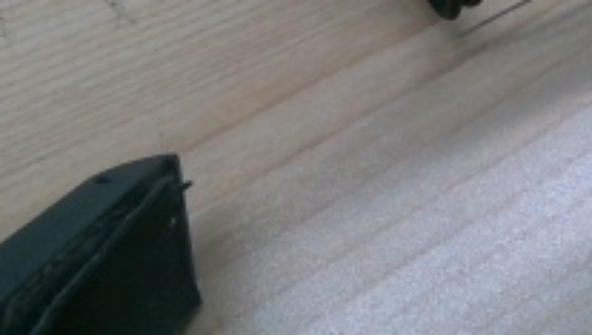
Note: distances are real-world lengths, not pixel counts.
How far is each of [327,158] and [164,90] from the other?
35 mm

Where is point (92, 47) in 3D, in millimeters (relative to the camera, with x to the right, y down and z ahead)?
(-39, -24, 130)

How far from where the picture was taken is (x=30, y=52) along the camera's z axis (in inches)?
5.19

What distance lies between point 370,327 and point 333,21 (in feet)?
0.196

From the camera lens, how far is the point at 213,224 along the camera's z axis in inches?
4.29

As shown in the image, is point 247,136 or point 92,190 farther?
point 247,136

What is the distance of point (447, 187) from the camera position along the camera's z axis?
4.07 inches

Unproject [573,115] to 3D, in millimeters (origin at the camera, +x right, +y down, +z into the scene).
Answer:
(50, -9, 104)

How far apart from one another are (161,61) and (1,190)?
3.5 cm

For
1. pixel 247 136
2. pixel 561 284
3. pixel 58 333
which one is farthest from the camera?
pixel 247 136

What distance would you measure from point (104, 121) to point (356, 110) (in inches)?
1.81

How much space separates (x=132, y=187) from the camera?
0.261 feet

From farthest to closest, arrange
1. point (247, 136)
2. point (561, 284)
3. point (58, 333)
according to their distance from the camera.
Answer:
point (247, 136) → point (561, 284) → point (58, 333)

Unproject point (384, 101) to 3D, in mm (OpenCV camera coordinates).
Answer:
(16, -12, 113)

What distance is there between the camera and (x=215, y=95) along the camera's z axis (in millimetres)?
120

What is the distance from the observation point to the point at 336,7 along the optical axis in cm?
12.4

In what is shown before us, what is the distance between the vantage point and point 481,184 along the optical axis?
102 mm

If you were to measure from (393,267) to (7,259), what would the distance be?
0.055 m

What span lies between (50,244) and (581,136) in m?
0.083

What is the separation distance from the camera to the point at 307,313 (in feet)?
0.326

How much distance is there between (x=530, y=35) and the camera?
11.3cm

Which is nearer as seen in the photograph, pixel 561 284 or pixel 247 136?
pixel 561 284

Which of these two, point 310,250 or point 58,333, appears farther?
point 310,250
